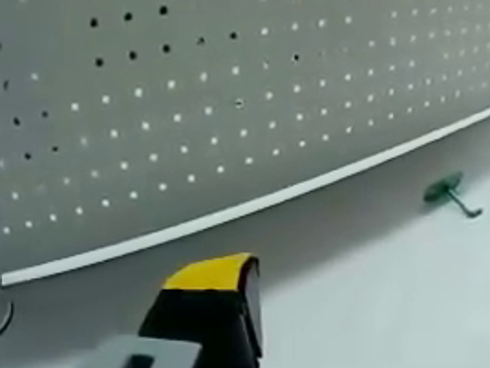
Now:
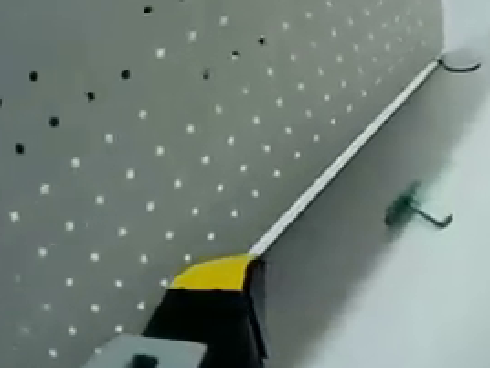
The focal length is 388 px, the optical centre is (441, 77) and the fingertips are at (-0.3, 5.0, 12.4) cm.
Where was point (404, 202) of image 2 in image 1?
[445, 187]
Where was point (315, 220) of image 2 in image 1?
[358, 184]
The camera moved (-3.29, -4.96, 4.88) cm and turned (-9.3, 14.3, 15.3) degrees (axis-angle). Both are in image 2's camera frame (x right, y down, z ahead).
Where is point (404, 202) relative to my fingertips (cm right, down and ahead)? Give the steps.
Match in image 1: (445, 187)
Lens distortion: small
With the camera's turn undone = (445, 187) rotated by (9.3, -14.3, -15.3) degrees = (369, 131)
Shift in y = 131 - 202 = -71 px
Pixels from centre = 131 - 77 = 54 px
Depth = (focal length × move down - pixels from centre × move ahead) / shift = (388 × (-4.96) - 54 × 4.88) / (-71) = (-1924.48 - 263.52) / (-71) = -2188 / (-71) = 30.8 cm
Right of the camera ≈ -3.0 cm
Down from the camera ≈ 10.3 cm
Offset = (right, down, depth) - fingertips = (-3.0, 10.3, 30.8) - (-0.3, 5.0, 12.4) = (-2.7, 5.3, 18.4) cm
Between the fingers? no
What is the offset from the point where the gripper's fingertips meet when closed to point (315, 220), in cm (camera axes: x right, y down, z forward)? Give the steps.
Match in image 1: (358, 184)
Lens distortion: too large to triangulate
Depth by eye ≈ 30.1 cm
Right of the camera ≈ -10.7 cm
Down from the camera ≈ 12.1 cm
Offset = (right, down, depth) - fingertips = (-10.7, 12.1, 30.1) - (-0.3, 5.0, 12.4) = (-10.4, 7.1, 17.7) cm
Between the fingers? no
